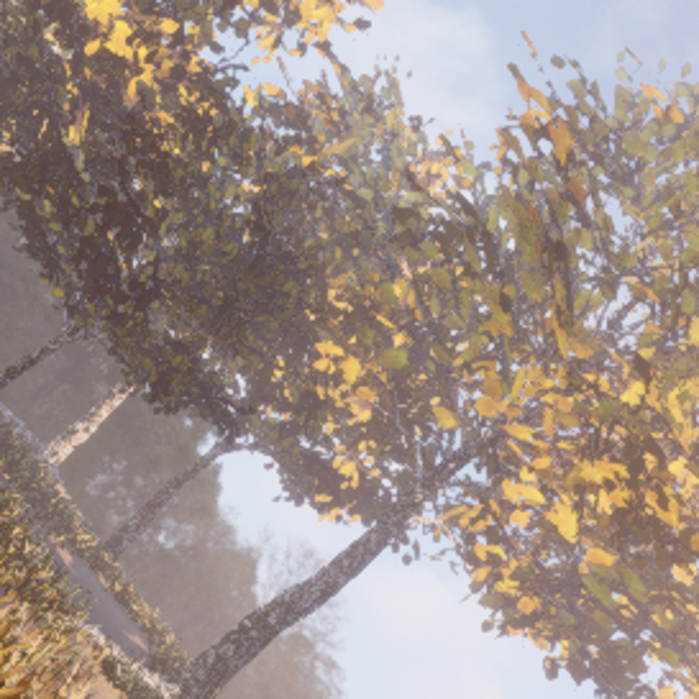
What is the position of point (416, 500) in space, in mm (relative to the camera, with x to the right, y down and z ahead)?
(2528, 6045, 36560)

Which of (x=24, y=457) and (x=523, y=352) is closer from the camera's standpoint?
(x=523, y=352)

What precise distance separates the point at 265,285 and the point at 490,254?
975 centimetres

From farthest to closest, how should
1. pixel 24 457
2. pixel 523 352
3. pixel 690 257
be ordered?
pixel 24 457 → pixel 523 352 → pixel 690 257

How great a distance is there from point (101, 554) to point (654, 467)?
28.2 meters

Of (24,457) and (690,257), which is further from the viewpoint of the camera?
(24,457)

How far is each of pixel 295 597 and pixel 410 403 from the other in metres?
16.2

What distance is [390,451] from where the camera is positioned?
160ft

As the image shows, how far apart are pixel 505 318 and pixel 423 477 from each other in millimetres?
9588

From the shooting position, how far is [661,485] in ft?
97.8

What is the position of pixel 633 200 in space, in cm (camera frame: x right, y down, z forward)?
(1268, -710, 3866)

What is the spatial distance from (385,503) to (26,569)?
25147 millimetres

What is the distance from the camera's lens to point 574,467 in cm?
3213

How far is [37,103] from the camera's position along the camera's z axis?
3660cm

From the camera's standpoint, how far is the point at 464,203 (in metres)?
28.1

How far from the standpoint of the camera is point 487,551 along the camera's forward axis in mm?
32693

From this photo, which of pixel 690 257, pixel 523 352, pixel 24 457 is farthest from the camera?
pixel 24 457

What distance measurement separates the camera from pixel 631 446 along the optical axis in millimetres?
29421

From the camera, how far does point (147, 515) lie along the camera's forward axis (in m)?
48.0

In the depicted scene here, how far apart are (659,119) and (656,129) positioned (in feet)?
6.78

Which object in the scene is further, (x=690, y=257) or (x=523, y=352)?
(x=523, y=352)

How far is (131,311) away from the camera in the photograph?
28281mm

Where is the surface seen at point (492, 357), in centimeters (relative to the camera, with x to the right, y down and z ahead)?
(510, 0, 3168)
